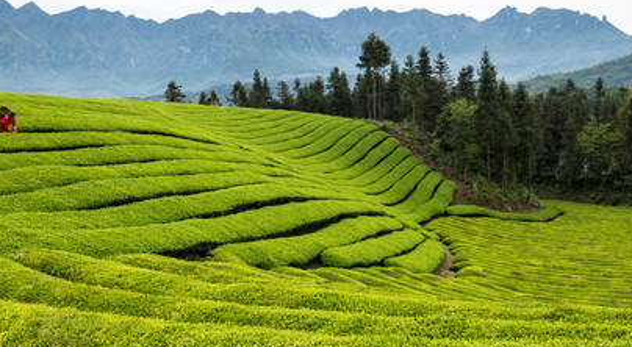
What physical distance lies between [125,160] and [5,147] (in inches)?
360

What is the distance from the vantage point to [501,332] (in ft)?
42.1

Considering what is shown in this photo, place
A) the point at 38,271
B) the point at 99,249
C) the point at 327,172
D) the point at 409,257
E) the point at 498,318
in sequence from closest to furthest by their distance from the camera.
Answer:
the point at 498,318
the point at 38,271
the point at 99,249
the point at 409,257
the point at 327,172

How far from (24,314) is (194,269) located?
31.0ft

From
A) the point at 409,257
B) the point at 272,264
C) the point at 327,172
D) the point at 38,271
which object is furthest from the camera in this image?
the point at 327,172

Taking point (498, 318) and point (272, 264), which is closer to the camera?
point (498, 318)

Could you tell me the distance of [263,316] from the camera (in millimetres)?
14514

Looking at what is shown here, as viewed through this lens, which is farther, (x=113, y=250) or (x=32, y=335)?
(x=113, y=250)

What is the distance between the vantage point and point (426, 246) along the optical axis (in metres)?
47.9

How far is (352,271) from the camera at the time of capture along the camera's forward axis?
106 feet

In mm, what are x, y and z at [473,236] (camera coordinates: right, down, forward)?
(19184, 7789, 57866)

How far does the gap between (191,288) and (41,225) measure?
13.3 meters

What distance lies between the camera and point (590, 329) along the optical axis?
42.3ft

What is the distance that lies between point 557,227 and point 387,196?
25.1 metres

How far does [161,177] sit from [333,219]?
16.1 m

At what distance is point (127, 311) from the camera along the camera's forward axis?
50.6 feet

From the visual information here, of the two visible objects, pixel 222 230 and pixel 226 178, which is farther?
pixel 226 178

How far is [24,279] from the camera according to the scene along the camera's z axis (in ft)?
58.1

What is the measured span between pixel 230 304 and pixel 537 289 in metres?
27.9

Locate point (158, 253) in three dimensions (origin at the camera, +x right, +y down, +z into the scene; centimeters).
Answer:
(-925, 475, 2720)

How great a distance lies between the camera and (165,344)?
11.7m

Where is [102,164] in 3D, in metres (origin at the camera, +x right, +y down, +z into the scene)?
(-17.92, -0.70, 38.66)

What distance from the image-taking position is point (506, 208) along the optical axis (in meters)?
77.7
